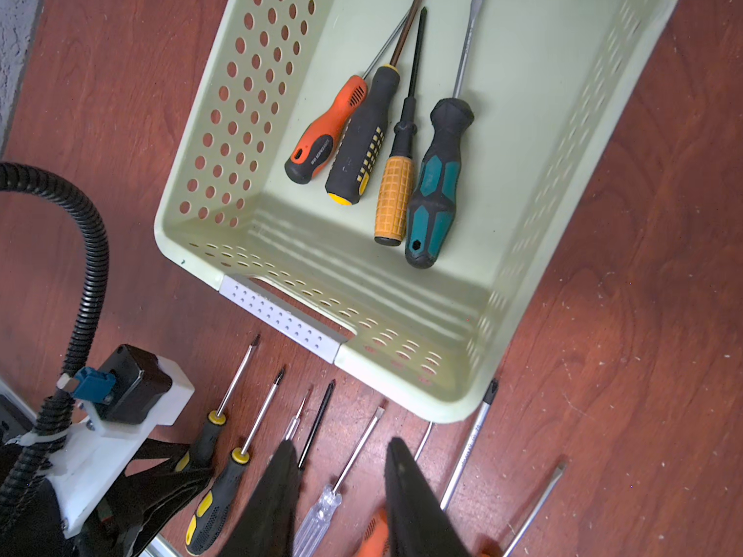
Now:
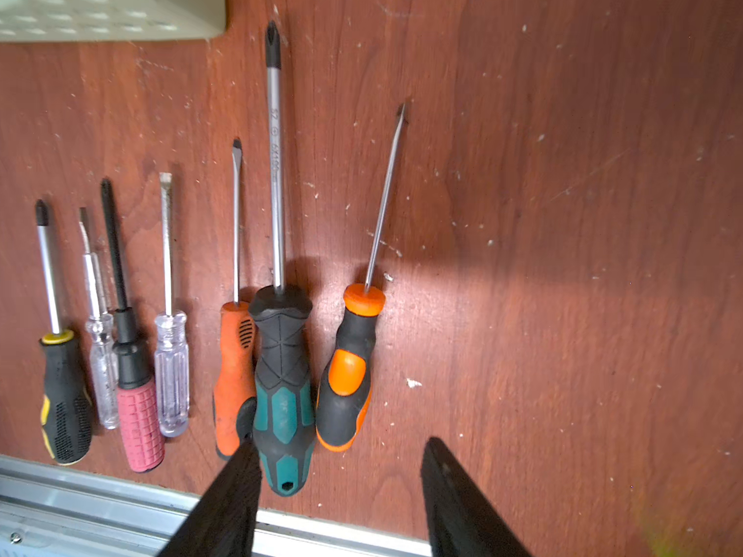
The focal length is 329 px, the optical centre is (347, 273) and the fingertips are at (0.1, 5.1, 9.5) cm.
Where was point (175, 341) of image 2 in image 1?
[326, 515]
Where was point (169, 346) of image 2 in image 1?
[320, 517]
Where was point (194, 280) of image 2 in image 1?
[360, 475]
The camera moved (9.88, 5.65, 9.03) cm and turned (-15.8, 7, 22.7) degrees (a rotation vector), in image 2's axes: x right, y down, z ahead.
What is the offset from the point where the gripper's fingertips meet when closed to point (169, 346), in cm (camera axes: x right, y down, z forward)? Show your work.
Same point in image 1: (320, 517)
Lens distortion: small
Corrected for the turn = (320, 517) rotated by (15.8, -7, -22.7) degrees = (354, 400)
Parallax in x = 354 - 169 = 185 px
Pixels from centre = 354 - 347 = 7 px
Depth = (focal length * move right - pixels from centre * move ahead) / parallax = (329 * 9.88 - 7 * 9.03) / 185 = (3250.52 - 63.21) / 185 = 3187.31 / 185 = 17.2 cm
Right of the camera ≈ -9.3 cm
Down from the camera ≈ 3.6 cm
Offset = (right, down, depth) - fingertips = (-9.3, 3.6, 17.2) - (0.1, 5.1, 9.5) = (-9.4, -1.5, 7.7) cm
Between the fingers? no
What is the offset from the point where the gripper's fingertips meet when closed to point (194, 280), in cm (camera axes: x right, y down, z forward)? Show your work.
Same point in image 1: (360, 475)
Lens distortion: small
Corrected for the turn = (360, 475) rotated by (15.8, -7, -22.7) degrees = (373, 356)
Parallax in x = 373 - 194 = 179 px
Pixels from centre = 373 - 347 = 26 px
Depth = (focal length * move right - pixels from centre * move ahead) / parallax = (329 * 9.88 - 26 * 9.03) / 179 = (3250.52 - 234.78) / 179 = 3015.74 / 179 = 16.8 cm
Right of the camera = (x - centre x) * depth / focal length = (194 - 347) * 16.8 / 329 = -7.8 cm
Down from the camera = (y - centre y) * depth / focal length = (280 - 273) * 16.8 / 329 = 0.4 cm
Offset = (right, down, depth) - fingertips = (-7.8, 0.4, 16.8) - (0.1, 5.1, 9.5) = (-7.9, -4.7, 7.3) cm
Between the fingers? no
